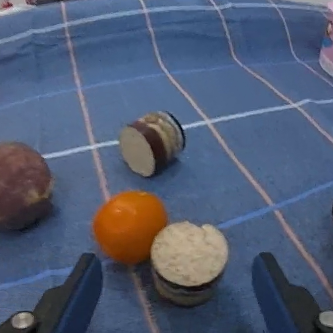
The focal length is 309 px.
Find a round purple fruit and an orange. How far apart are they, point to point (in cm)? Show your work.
Round purple fruit: at (10, 185), depth ≈ 13.4 cm
Orange: at (129, 225), depth ≈ 13.4 cm
Gap across the image ≈ 6.2 cm
Depth gap = 13.4 - 13.4 = 0.0 cm
Total distance = √(gap across the image² + depth gap²) = √(6.2² + 0.0²) = 6.2 cm
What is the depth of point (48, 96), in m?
0.257
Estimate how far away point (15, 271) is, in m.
0.139
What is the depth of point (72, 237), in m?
0.157
